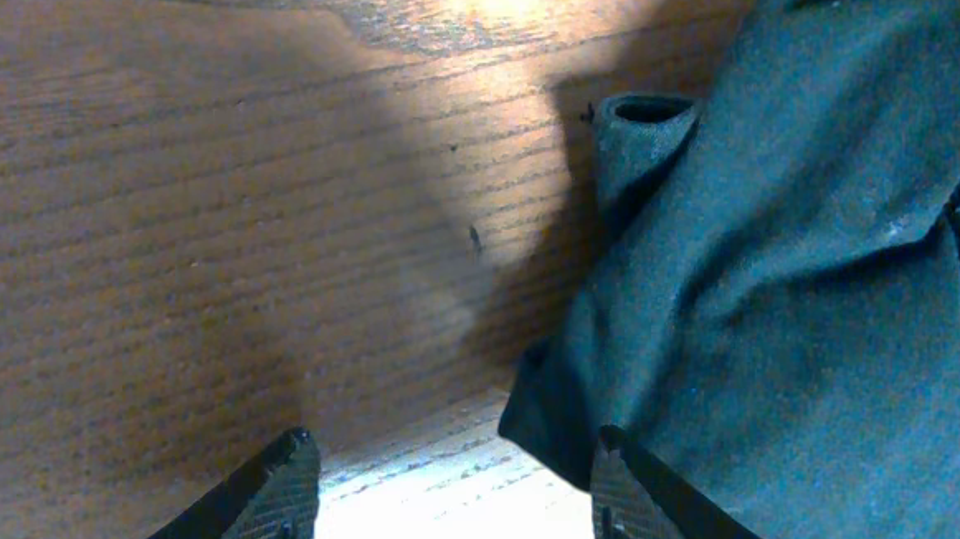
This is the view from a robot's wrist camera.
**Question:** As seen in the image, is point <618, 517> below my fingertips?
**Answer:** Yes.

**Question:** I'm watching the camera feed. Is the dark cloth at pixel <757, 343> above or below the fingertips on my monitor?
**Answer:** The dark cloth at pixel <757, 343> appears above the fingertips in the image.

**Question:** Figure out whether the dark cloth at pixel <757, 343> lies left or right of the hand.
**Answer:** Easy: right.

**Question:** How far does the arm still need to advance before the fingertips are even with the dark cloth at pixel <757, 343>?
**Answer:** Close to 1.5 centimetres.

